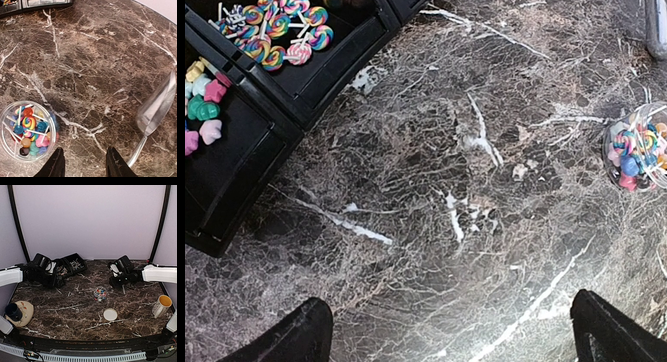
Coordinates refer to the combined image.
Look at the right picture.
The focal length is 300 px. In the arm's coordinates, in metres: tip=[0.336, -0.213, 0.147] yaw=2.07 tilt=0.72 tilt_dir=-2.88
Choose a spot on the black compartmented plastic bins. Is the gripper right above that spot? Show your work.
Black compartmented plastic bins: pixel (228, 183)
Where the gripper would land: (417, 274)
Error right in the image ≈ -0.138 m
Error up in the image ≈ 0.057 m
Image right, in the arm's axes = (cos(yaw), sin(yaw)) = (cos(2.07), sin(2.07)) = (-0.479, 0.878)
Image up, in the arm's axes = (-sin(yaw), cos(yaw)) = (-0.878, -0.479)
Move = error right · image right + error up · image up = -0.138 · (-0.479, 0.878) + 0.057 · (-0.878, -0.479) = (0.016, -0.148) m
Goal = tip + move = (0.336, -0.213) + (0.016, -0.148) = (0.352, -0.361) m
Distance to move = √(0.016² + (-0.148)²) = 0.149 m
Lined up (within 0.02 m)? 0.149 ≥ 0.02, so no
